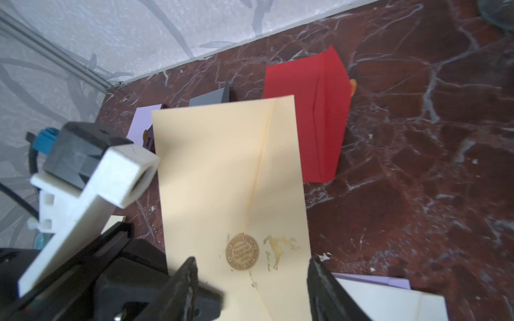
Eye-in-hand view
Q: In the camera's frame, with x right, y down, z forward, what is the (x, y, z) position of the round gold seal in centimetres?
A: -0.7, 6.5, 13.8
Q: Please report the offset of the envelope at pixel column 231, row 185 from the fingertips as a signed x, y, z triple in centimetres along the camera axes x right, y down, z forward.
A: -1.6, -3.4, 4.4
